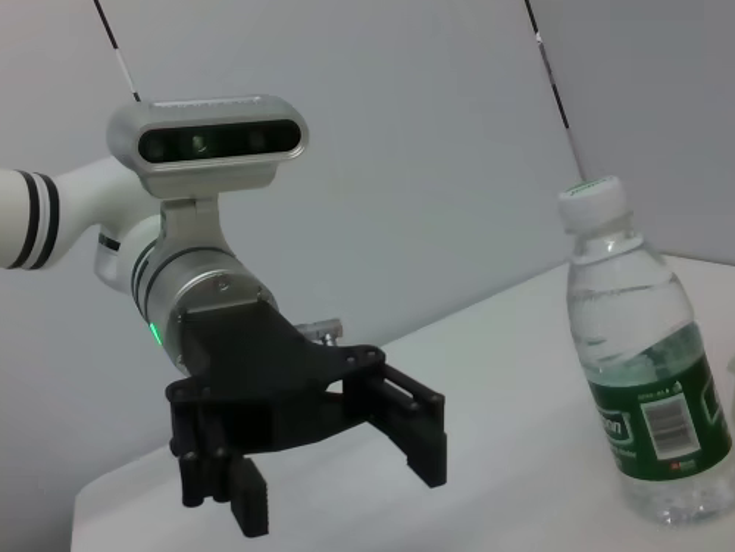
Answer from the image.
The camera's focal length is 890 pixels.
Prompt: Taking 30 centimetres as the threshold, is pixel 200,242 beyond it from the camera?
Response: Yes.

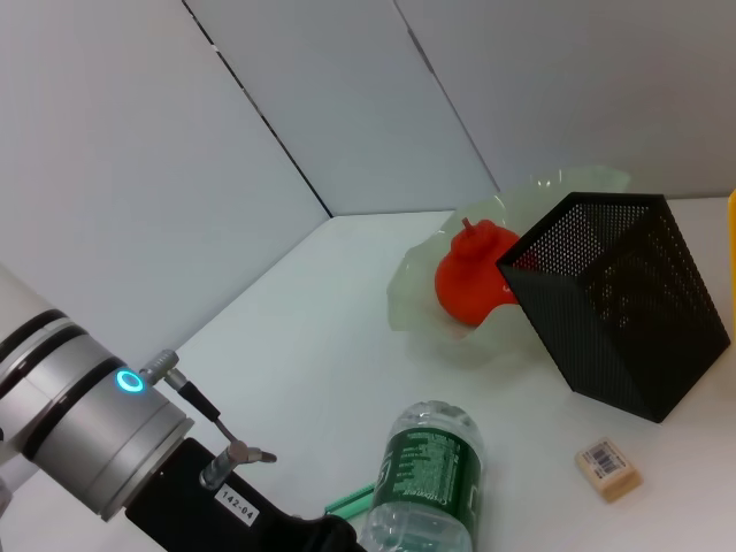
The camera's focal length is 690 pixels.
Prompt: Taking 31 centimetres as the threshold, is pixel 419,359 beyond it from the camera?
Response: Yes.

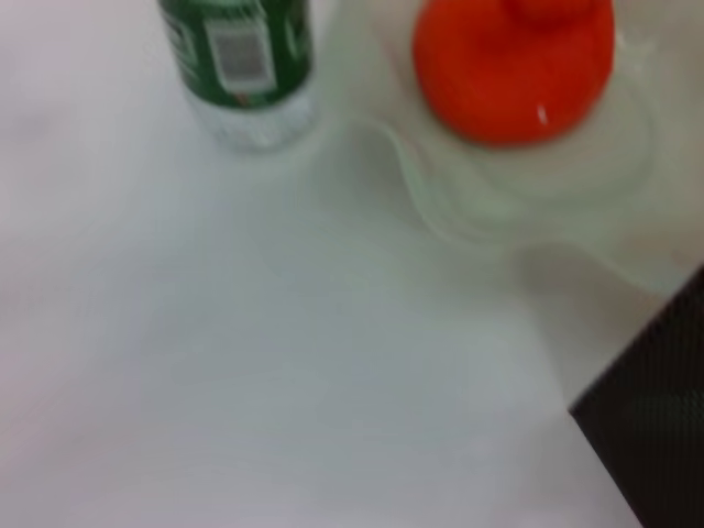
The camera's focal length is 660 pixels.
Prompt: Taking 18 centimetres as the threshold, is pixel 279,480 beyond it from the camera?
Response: Yes.

